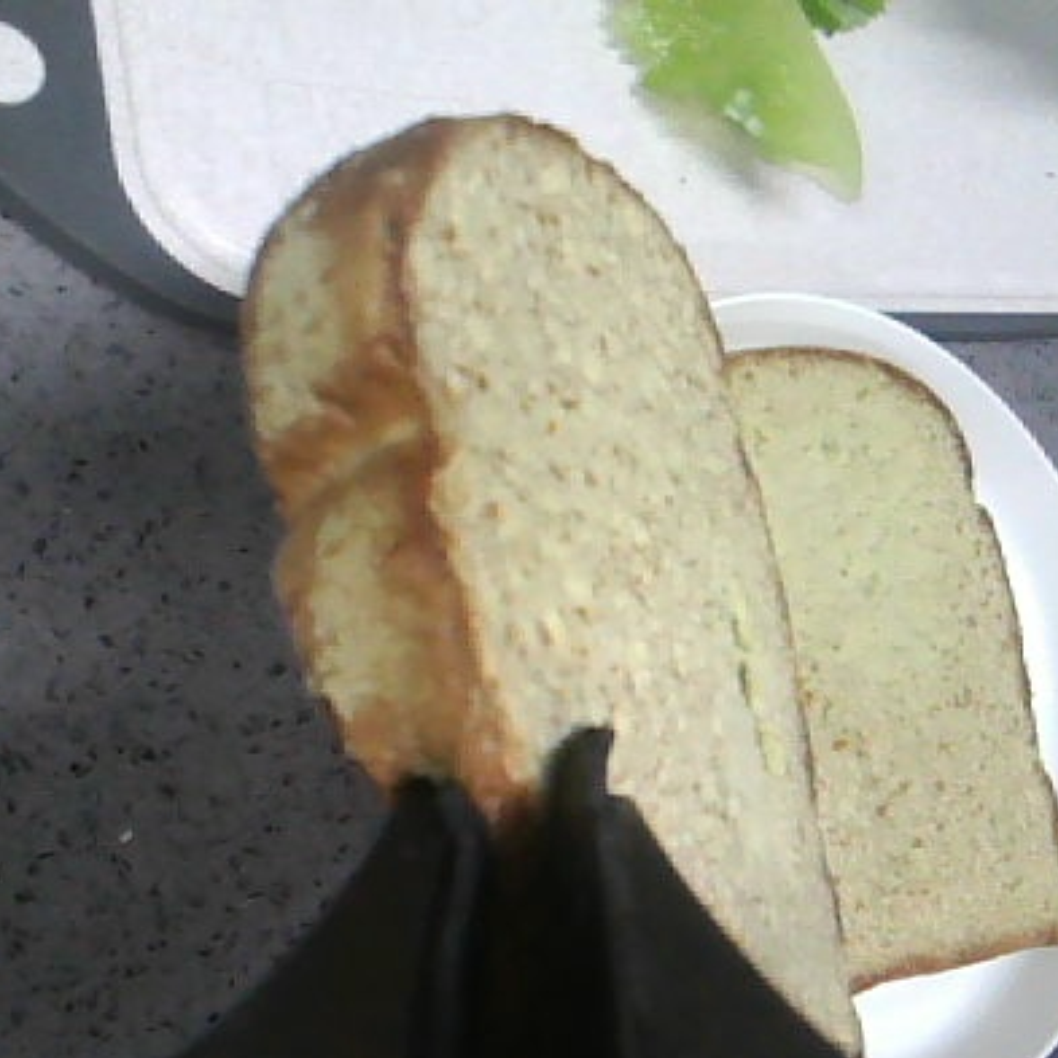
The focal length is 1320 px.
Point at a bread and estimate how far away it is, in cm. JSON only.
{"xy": [948, 854], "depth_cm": 29.8}
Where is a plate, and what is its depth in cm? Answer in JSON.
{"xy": [954, 1037], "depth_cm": 30.2}
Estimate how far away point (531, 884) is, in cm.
11.5
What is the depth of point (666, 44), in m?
0.311
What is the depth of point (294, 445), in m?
0.130
